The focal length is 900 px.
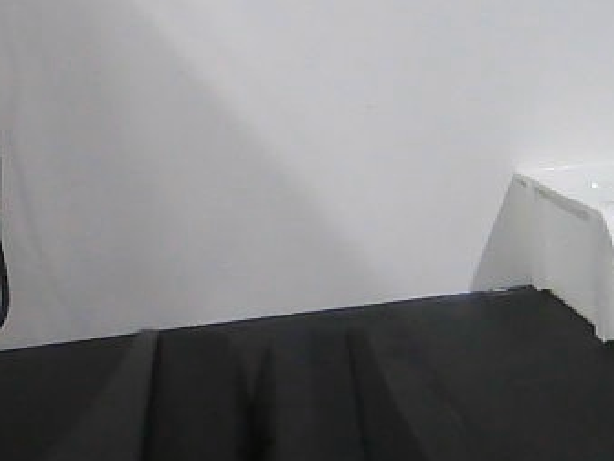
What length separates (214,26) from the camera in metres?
0.802

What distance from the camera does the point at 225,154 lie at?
32.55 inches

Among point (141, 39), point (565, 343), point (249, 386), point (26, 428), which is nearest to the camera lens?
point (249, 386)

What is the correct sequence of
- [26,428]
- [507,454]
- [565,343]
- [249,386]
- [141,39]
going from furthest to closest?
[141,39]
[565,343]
[26,428]
[507,454]
[249,386]

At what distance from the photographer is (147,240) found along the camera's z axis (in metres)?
0.833

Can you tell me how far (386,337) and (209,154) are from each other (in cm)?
22.8

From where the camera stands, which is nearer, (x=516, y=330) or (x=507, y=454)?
(x=507, y=454)

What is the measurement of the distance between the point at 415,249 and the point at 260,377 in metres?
0.776

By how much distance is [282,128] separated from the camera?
2.720 feet

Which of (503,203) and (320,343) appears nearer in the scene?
(320,343)

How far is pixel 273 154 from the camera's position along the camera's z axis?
833mm

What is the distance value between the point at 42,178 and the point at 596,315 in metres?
0.487

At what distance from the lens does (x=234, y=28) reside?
805mm

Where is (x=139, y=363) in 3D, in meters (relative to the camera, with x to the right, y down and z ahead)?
(-0.020, 0.016, 0.108)

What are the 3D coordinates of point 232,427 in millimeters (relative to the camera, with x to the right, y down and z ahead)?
(-8, 20, 94)

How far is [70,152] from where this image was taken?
0.807 meters

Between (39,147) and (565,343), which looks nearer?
(565,343)

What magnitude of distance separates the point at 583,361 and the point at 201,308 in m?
0.342

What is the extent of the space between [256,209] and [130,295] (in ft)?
0.468

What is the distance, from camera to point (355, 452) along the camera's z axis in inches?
3.55

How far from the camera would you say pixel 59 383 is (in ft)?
2.473

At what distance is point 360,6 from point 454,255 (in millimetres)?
253

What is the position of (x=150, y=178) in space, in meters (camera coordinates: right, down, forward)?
(-0.144, -0.048, 0.822)
